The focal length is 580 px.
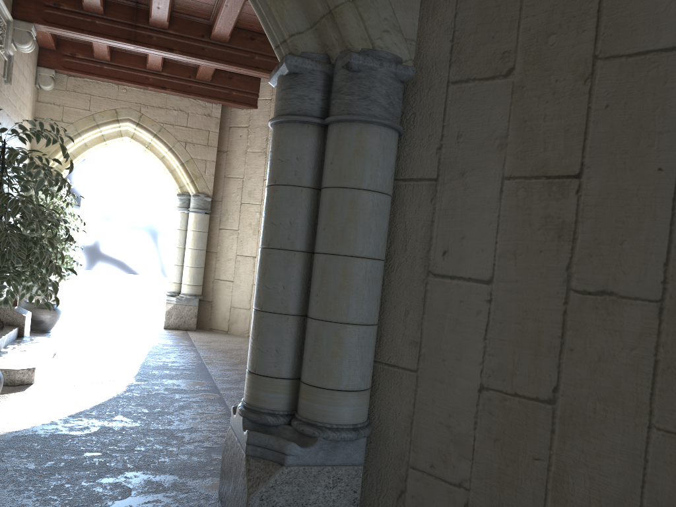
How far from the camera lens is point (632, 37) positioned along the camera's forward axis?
1.64m

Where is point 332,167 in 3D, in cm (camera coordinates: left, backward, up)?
(2, -204, 40)

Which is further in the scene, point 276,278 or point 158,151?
point 158,151

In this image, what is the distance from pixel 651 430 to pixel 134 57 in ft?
23.2

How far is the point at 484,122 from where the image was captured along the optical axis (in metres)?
1.94

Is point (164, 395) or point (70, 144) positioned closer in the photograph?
point (164, 395)

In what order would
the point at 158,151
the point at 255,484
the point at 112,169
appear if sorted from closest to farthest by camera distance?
the point at 255,484
the point at 158,151
the point at 112,169

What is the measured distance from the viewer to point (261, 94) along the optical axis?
7.52m

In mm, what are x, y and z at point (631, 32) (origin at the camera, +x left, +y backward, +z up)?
(-826, -1647, 700)

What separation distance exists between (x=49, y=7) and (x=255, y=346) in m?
4.86

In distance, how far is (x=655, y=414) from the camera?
1550mm

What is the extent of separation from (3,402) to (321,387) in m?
2.44

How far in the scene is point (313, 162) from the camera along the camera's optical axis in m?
2.11

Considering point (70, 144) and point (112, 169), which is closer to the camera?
point (70, 144)

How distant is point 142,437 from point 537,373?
2197 millimetres

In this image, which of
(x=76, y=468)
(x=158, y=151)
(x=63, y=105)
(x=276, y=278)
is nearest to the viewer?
(x=276, y=278)

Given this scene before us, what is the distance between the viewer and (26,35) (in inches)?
210

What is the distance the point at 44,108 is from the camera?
22.5 feet

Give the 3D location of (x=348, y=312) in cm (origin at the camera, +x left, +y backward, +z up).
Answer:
(-4, -201, -11)

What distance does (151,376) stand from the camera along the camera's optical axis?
4.61 metres

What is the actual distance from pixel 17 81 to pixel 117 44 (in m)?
1.10

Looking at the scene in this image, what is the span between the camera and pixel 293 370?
6.97 feet

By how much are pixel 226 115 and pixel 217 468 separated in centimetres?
592
